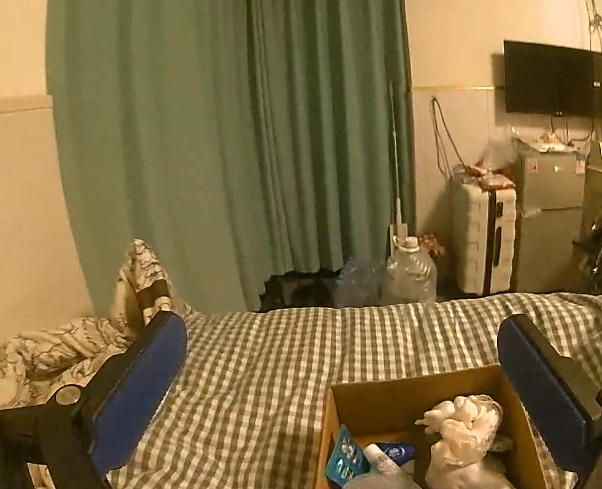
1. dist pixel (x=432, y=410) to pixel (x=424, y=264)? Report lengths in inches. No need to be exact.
The distance is about 53 in.
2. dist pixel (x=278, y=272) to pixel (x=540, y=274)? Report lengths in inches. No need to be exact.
The distance is about 63 in.
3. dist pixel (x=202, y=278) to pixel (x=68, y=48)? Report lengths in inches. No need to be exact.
The distance is about 39 in.
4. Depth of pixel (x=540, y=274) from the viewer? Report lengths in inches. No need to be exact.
Depth: 70 in.
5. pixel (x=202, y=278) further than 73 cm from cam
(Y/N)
Y
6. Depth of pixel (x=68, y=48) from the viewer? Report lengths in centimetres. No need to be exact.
The depth is 70 cm.
